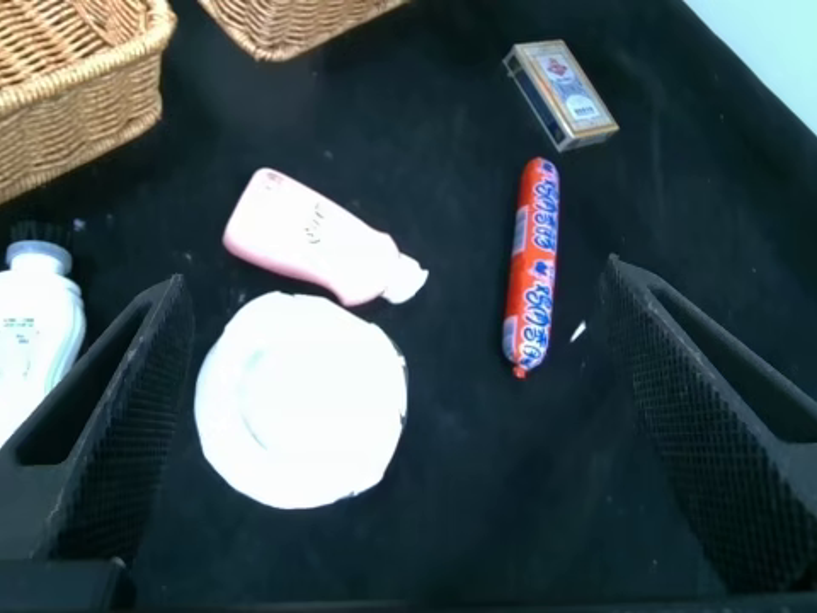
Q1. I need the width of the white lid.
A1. approximately 0.099 m

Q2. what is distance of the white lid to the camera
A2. approximately 0.256 m

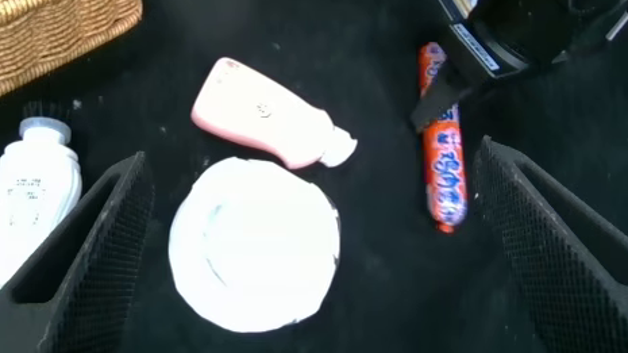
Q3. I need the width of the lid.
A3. approximately 0.097 m

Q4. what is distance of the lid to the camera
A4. approximately 0.253 m

